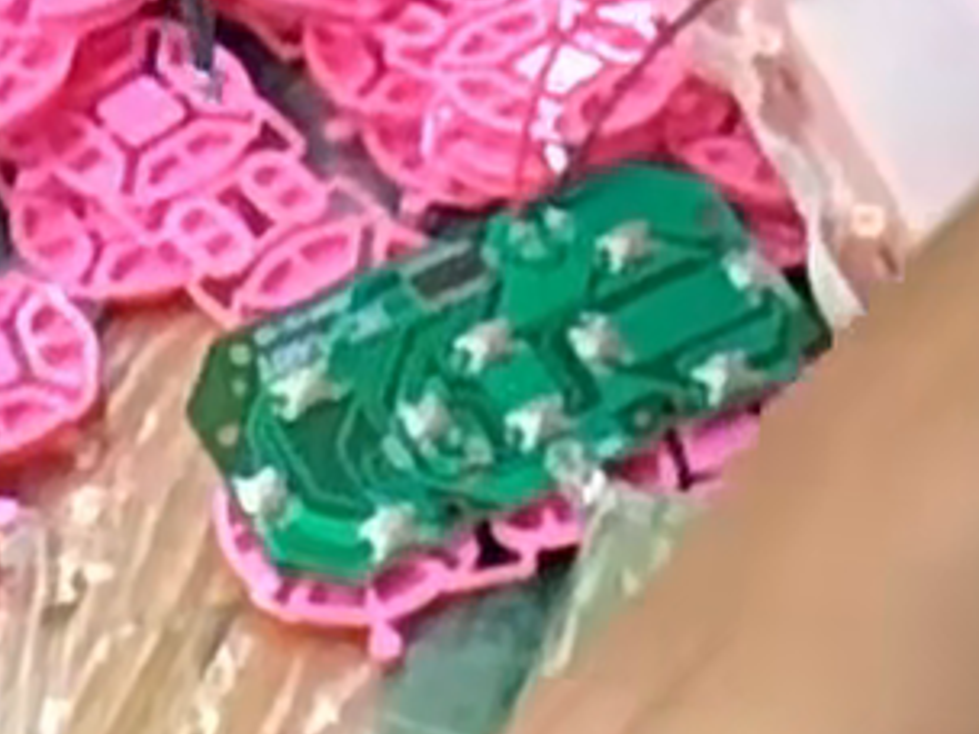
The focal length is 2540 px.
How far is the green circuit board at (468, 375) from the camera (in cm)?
31.6
